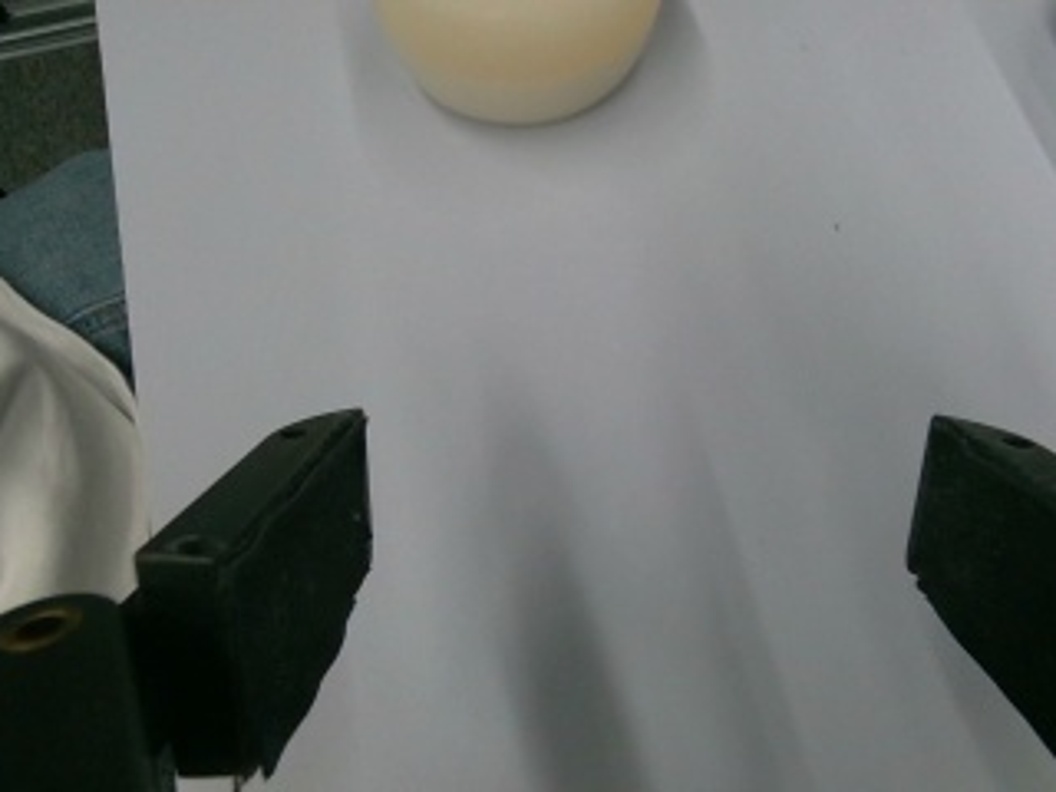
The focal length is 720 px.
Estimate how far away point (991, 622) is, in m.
0.069
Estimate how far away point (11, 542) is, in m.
0.218
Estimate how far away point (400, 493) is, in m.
0.147
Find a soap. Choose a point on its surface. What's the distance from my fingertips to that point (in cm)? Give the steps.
Where the fingertips would meet: pixel (626, 437), depth: about 11.2 cm
Soap: pixel (519, 51), depth: about 14.2 cm
Forward = object depth - fingertip depth = 14.2 - 11.2 = 3.0 cm
Right of the fingertips: about -1.9 cm
Down from the fingertips: about -7.5 cm
Distance = sqrt(forward^2 + right^2 + down^2) = sqrt(3.0^2 + (-1.9)^2 + (-7.5)^2) = 8.3 cm
